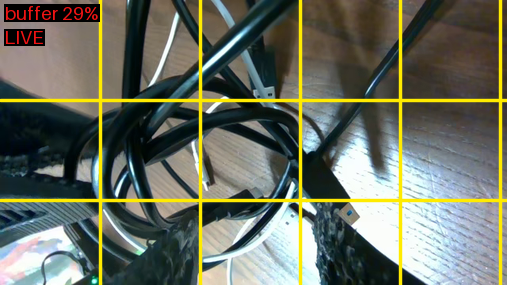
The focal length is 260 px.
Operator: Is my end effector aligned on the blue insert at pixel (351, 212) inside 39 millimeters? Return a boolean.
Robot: False
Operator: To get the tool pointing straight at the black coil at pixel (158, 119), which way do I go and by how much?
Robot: Left by 30 millimeters, up by 43 millimeters.
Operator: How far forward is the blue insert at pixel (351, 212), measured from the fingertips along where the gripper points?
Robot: About 35 millimeters.
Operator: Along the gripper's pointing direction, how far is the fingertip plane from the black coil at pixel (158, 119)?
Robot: About 6 millimeters.
